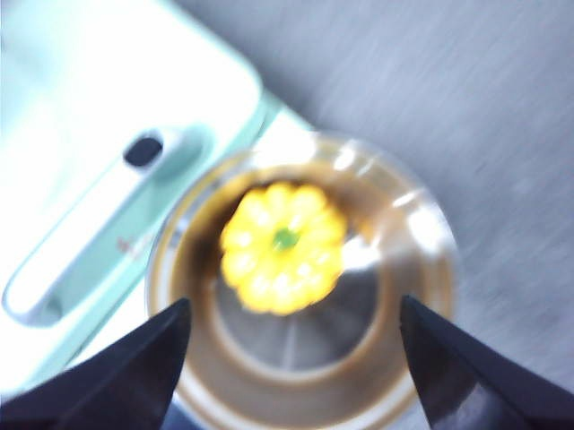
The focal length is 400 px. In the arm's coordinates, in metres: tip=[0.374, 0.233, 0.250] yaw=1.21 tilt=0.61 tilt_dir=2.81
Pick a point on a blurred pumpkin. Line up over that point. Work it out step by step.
Blurred pumpkin: pixel (282, 247)
Spot straight below the gripper: (297, 311)
Offset right in the image ≈ -0.009 m
Offset up in the image ≈ 0.036 m
Image right, in the arm's axes = (cos(yaw), sin(yaw)) = (cos(1.21), sin(1.21)) = (0.353, 0.936)
Image up, in the arm's axes = (-sin(yaw), cos(yaw)) = (-0.936, 0.353)
Move = offset right · image right + offset up · image up = -0.009 · (0.353, 0.936) + 0.036 · (-0.936, 0.353) = (-0.037, 0.004) m
Target = tip + move = (0.374, 0.233) + (-0.037, 0.004) = (0.337, 0.237) m
Distance to move = √((-0.037)² + 0.004²) = 0.037 m
Lined up before the move (within 0.02 m)? 0.037 ≥ 0.02, so no
